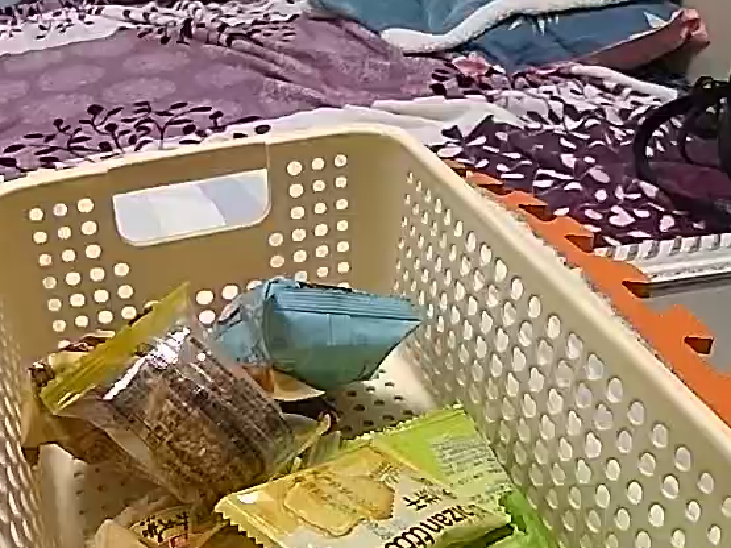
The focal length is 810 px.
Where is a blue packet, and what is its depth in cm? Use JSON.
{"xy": [323, 337], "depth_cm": 30.2}
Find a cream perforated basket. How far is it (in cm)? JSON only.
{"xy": [667, 515], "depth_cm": 21.7}
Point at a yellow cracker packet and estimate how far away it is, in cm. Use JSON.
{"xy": [368, 522], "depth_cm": 21.4}
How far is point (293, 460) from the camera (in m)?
0.236
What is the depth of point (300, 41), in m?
1.149
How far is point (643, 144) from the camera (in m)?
0.852
